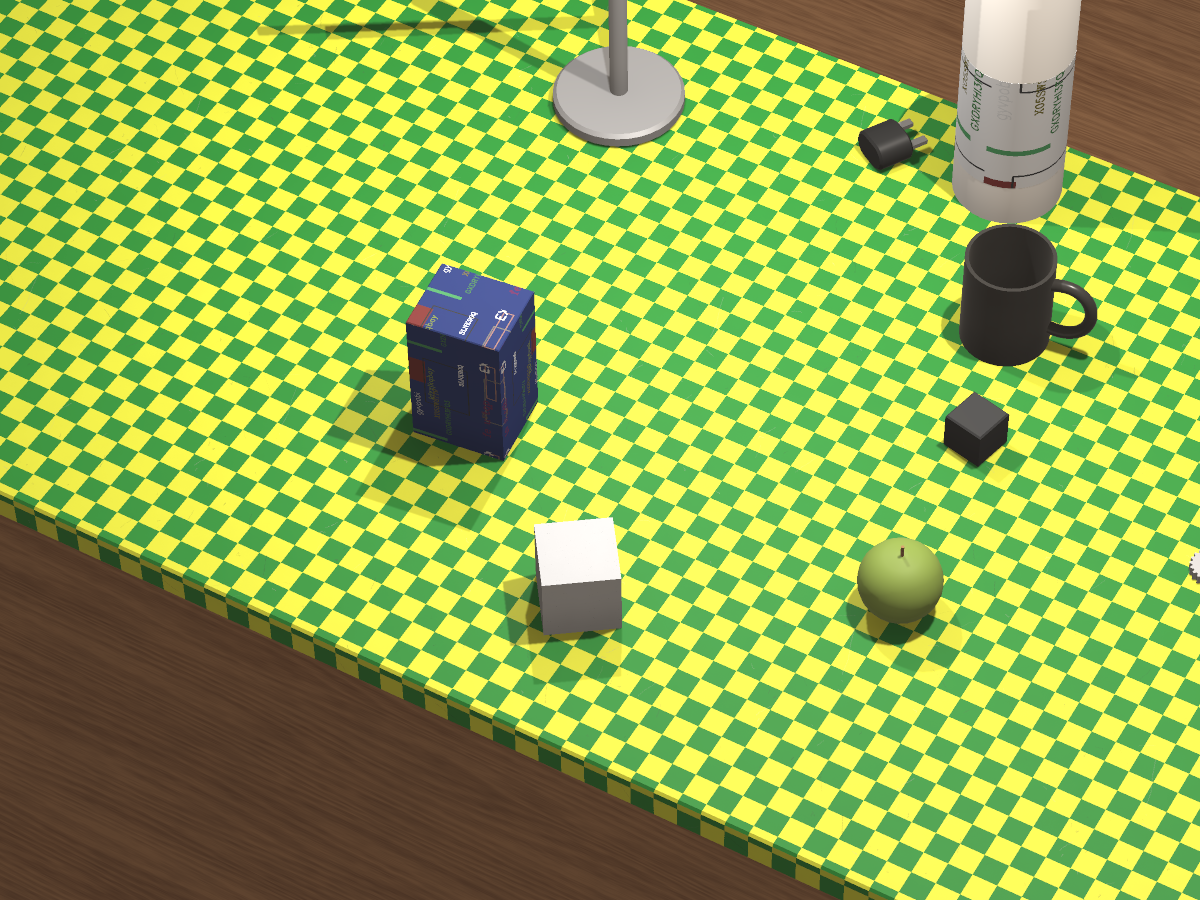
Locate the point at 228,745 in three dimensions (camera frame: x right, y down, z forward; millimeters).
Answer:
(-344, 274, 3897)

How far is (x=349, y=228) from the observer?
10.946ft

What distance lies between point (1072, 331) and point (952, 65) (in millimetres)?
1287

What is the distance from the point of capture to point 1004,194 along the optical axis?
330.6 cm

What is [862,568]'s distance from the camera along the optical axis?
120.12 inches

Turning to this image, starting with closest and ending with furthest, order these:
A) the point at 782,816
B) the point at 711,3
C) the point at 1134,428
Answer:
the point at 782,816, the point at 1134,428, the point at 711,3

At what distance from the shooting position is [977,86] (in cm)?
323.6

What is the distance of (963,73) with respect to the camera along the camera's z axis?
325.0 cm

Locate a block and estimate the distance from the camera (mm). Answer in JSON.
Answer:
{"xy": [976, 429], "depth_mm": 3147}

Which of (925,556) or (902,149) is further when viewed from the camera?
(902,149)

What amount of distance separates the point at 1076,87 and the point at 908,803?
162.9 cm

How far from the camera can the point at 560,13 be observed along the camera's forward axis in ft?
11.458

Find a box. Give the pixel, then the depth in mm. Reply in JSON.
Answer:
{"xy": [472, 361], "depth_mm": 3103}

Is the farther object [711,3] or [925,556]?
[711,3]

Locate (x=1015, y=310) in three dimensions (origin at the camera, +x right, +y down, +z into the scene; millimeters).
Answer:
(315, -106, 3184)

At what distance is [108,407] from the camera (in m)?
3.218

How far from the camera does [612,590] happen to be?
119.61 inches

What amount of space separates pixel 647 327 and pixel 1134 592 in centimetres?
44.4

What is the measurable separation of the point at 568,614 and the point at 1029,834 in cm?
37.2
